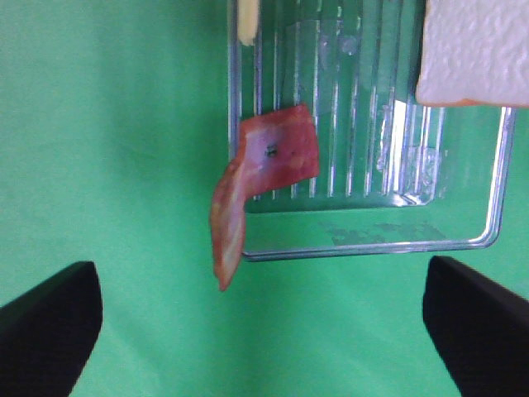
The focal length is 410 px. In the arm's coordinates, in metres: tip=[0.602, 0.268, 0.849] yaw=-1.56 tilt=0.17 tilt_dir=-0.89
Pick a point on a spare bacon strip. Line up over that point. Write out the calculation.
Spare bacon strip: at (260, 166)
Going straight down, the gripper lands at: (246, 232)
Offset right in the image ≈ 0.016 m
Offset up in the image ≈ 0.011 m
Image right, in the arm's axes = (cos(yaw), sin(yaw)) = (cos(-1.56), sin(-1.56)) = (0.011, -1.000)
Image up, in the arm's axes = (-sin(yaw), cos(yaw)) = (1.000, 0.011)
Move = offset right · image right + offset up · image up = 0.016 · (0.011, -1.000) + 0.011 · (1.000, 0.011) = (0.011, -0.016) m
Target = tip + move = (0.602, 0.268) + (0.011, -0.016) = (0.613, 0.252) m
Distance to move = √(0.011² + (-0.016)²) = 0.019 m
Lined up to begin with (within 0.02 m)? 0.019 < 0.02, so yes
